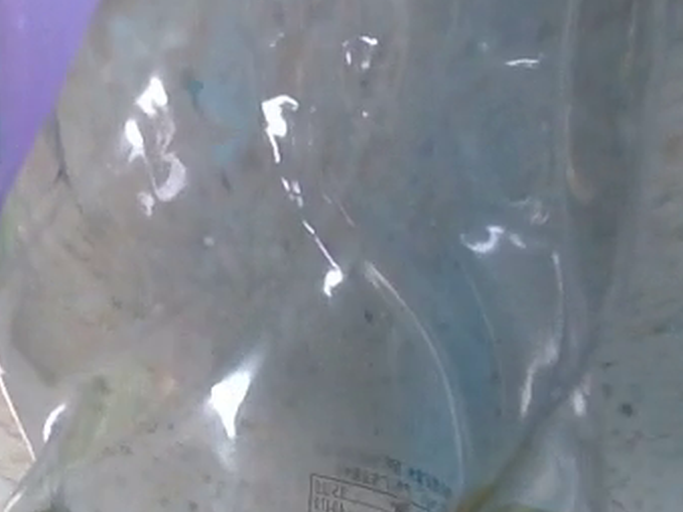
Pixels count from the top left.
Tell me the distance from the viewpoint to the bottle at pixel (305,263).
approximately 16.3 cm
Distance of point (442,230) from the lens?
approximately 16.7 cm
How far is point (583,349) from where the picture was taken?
approximately 17.2 cm
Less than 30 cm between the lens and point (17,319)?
yes
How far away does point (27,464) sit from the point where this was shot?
approximately 15.5 cm
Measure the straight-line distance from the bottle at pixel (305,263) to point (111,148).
approximately 4.6 cm
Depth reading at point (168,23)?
approximately 15.6 cm
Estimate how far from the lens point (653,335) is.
approximately 17.5 cm
